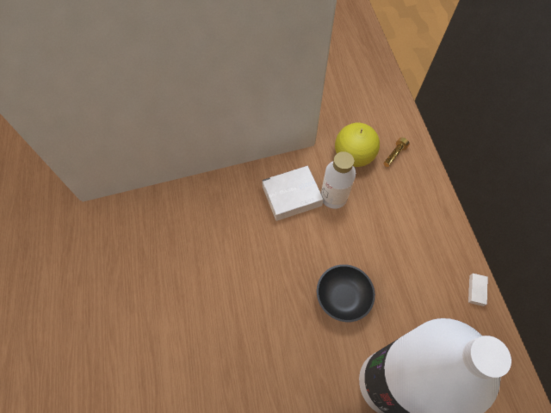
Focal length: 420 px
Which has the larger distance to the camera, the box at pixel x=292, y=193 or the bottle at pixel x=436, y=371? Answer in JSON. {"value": "box"}
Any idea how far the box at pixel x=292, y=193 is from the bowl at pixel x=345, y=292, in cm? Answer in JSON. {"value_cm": 18.4}
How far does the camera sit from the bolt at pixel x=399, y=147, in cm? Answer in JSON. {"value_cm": 75.4}
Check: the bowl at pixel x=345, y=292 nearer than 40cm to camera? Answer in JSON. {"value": false}
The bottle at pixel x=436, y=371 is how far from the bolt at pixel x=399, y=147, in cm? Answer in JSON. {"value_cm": 47.6}
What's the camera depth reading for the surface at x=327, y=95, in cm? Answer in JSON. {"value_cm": 83.0}
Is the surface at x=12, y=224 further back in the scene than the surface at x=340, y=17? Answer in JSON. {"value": false}
